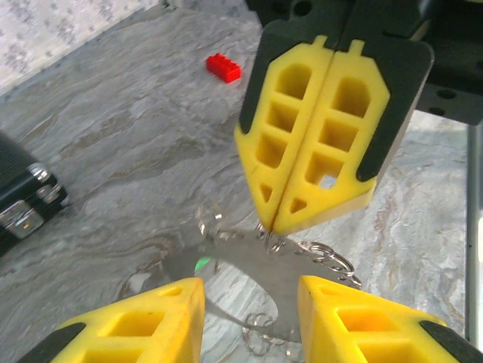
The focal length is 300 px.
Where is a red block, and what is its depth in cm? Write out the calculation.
Location: (220, 66)
Opposite edges: (208, 57), (238, 78)
Span in pixels = √((238 - 208)² + (78 - 57)²) = 37 px
Actual span ≈ 6.6 cm
Distance from the camera = focal length × actual span / span in pixels = 300 × 6.6 / 37 = 53.5 cm
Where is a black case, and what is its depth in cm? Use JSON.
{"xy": [32, 196], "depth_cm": 30.4}
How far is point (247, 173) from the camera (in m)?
0.106
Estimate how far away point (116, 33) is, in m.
0.646
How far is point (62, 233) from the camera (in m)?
0.334
